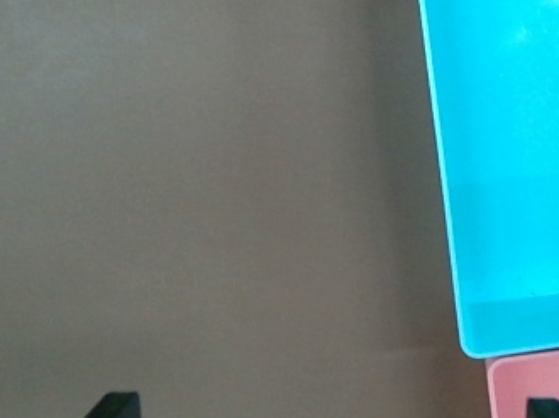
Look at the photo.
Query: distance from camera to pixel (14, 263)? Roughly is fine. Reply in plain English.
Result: That's 66 centimetres.
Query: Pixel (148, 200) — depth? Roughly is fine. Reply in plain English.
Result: Roughly 63 centimetres from the viewpoint.
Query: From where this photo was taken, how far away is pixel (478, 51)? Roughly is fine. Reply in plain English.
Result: Looks like 56 centimetres.
